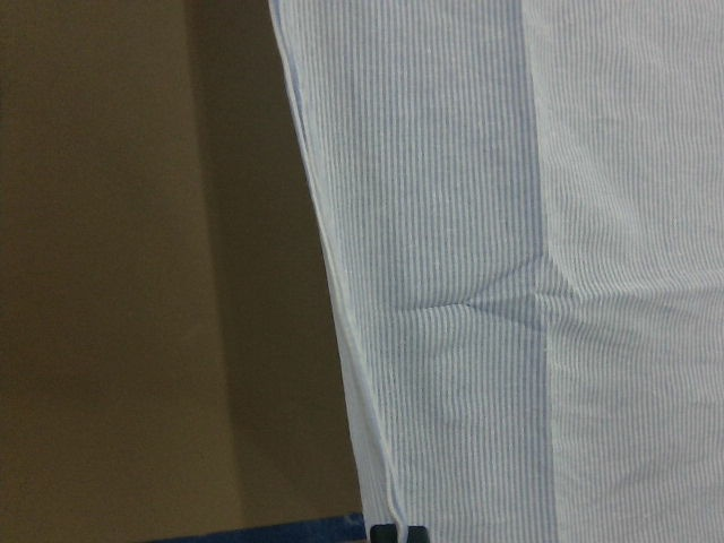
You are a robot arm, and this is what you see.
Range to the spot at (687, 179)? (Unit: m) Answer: It's 0.239 meters away.
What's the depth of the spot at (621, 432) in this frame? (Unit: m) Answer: The depth is 0.229 meters.
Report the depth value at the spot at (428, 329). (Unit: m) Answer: 0.206 meters.
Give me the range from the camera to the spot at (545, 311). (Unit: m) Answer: Looks like 0.216 meters.
